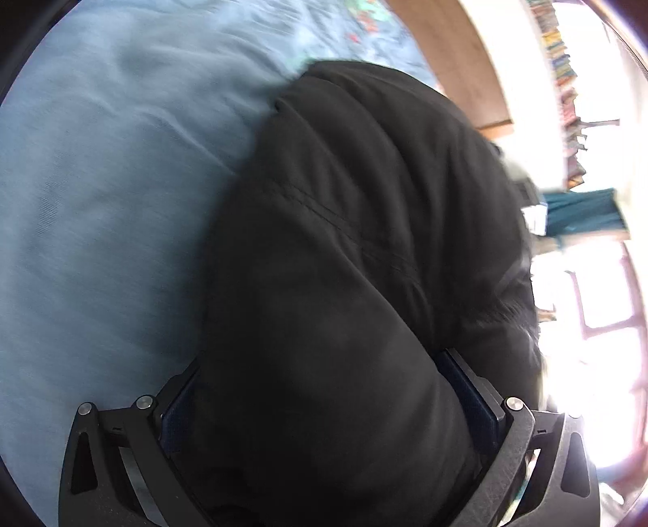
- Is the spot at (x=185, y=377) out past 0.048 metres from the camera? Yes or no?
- yes
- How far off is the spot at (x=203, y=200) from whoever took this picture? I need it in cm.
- 10.8 centimetres
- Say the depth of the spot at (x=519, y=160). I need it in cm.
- 138.0 centimetres
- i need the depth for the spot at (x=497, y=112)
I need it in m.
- 1.072 metres
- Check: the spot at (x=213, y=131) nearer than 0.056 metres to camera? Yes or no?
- no
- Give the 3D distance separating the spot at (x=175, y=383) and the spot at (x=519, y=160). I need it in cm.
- 226.6 centimetres
